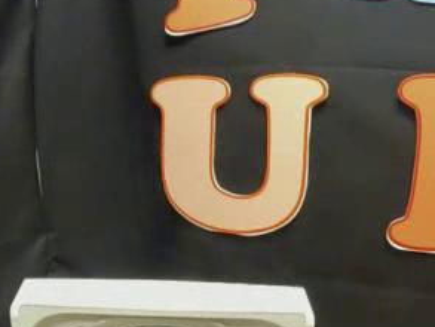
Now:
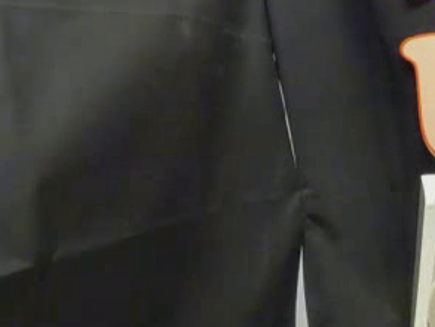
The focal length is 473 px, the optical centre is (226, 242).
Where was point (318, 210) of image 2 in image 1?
[64, 253]
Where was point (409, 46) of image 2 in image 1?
[158, 90]
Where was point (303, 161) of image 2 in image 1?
[47, 203]
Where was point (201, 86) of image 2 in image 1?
out of view
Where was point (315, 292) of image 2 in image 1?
out of view
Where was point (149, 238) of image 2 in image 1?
out of view
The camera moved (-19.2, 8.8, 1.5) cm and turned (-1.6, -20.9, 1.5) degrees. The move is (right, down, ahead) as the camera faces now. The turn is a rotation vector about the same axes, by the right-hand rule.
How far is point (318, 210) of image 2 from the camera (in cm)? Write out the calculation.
Match in image 1: (64, 253)
Lens distortion: too large to triangulate
Depth: about 104.8 cm
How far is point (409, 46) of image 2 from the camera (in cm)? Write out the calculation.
Match in image 1: (158, 90)
Lens distortion: too large to triangulate
Depth: about 82.1 cm
